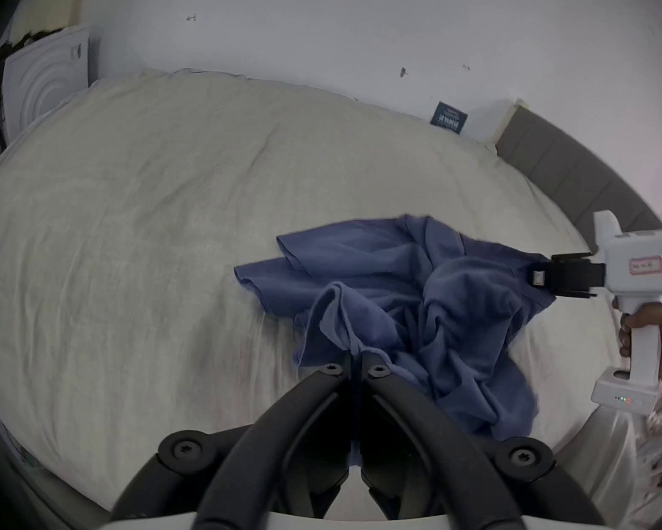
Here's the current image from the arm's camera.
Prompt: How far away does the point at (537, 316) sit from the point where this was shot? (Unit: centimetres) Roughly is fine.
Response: 29

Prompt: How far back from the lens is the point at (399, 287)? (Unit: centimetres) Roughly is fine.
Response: 23

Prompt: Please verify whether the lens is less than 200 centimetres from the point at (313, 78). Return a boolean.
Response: True

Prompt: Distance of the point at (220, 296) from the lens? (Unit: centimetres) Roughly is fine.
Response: 20

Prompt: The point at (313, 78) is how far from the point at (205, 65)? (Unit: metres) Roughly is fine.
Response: 0.50

